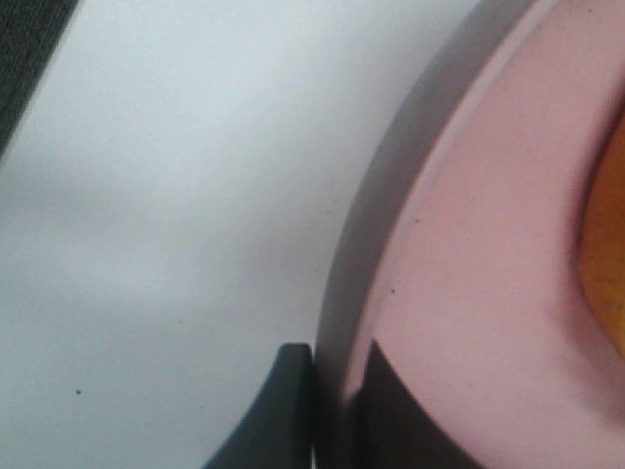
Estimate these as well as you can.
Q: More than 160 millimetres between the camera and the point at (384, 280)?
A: No.
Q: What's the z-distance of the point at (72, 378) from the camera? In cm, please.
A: 17.6 centimetres.
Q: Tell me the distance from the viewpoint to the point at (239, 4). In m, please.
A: 0.164 metres.
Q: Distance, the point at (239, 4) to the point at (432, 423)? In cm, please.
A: 12.3 centimetres.
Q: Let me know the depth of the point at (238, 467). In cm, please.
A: 7.1 centimetres.
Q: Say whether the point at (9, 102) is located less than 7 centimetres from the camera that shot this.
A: No.
